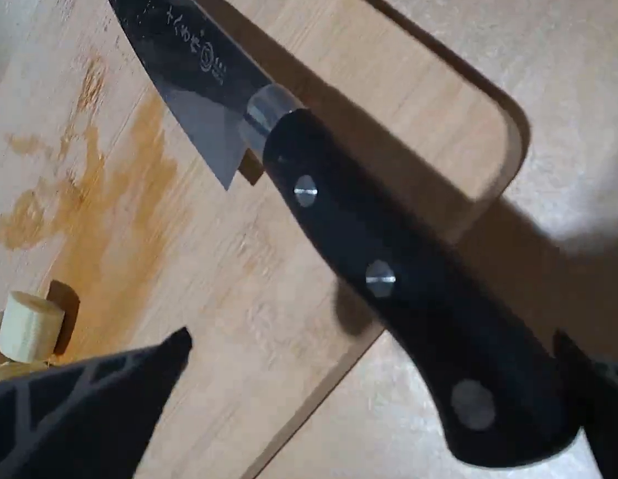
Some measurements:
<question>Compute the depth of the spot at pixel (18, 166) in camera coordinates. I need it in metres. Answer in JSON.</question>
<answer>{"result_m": 0.281}</answer>
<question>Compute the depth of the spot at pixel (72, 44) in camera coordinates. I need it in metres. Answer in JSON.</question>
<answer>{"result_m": 0.256}</answer>
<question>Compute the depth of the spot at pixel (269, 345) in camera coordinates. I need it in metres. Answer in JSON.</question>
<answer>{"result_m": 0.179}</answer>
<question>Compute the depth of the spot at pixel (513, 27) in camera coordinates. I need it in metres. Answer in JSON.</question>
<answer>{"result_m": 0.150}</answer>
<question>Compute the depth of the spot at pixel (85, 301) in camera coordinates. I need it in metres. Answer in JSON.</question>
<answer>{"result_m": 0.240}</answer>
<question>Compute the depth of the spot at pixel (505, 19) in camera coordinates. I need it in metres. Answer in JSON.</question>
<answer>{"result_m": 0.151}</answer>
